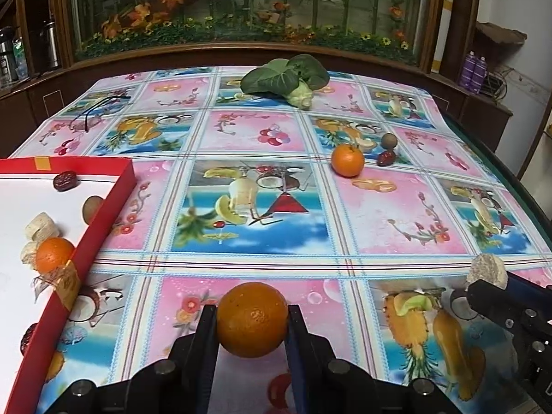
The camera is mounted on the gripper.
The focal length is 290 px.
Operator: Find the distance between the brown round fruit and the camera.
A: 205 mm
B: 105 mm
C: 54 mm
D: 28 mm
Robot: A
Operator: Does the orange measure less than 40 mm from side to side?
A: Yes
B: No
Robot: A
Operator: Please tell me whether the orange or the red date is farther from the camera.
A: the orange
B: the red date
Robot: B
